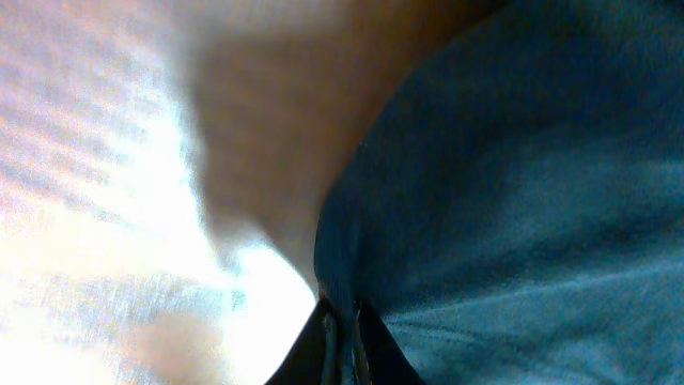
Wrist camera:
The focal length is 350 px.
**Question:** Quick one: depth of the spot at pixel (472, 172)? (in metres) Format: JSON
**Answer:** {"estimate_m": 0.077}

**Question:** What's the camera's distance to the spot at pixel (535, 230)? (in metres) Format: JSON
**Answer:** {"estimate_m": 0.085}

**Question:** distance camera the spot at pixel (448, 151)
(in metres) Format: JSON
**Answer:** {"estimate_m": 0.075}

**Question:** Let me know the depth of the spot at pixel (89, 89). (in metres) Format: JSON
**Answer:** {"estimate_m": 0.065}

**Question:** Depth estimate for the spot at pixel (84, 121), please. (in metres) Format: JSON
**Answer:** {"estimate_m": 0.068}

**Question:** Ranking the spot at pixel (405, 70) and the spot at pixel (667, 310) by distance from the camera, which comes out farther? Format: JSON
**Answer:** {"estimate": "spot at pixel (667, 310)"}

